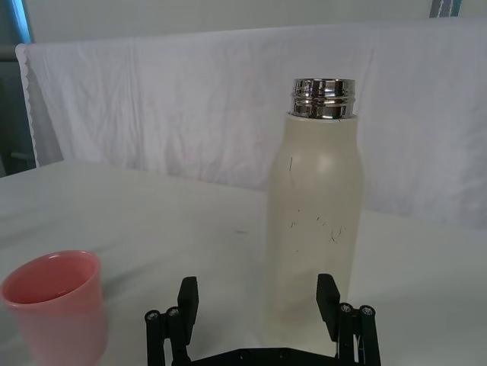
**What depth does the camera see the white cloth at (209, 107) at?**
26.3 in

